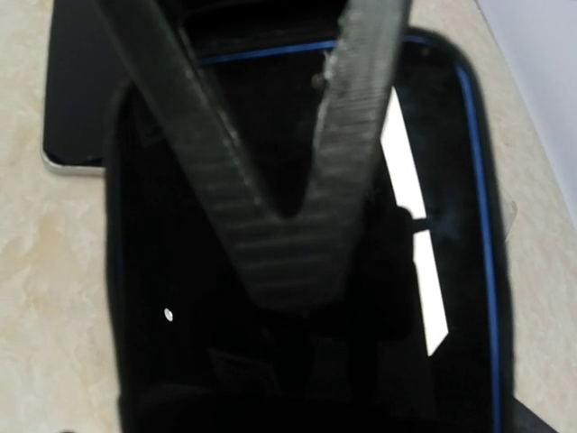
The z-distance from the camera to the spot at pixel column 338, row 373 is 8.1 centimeters.
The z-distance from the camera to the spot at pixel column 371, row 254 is 8.0 centimeters.
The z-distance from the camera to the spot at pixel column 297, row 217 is 7.7 centimeters.
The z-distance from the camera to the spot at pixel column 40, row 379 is 20.5 centimeters.
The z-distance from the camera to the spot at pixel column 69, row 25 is 28.1 centimeters.
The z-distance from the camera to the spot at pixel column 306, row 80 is 8.2 centimeters.
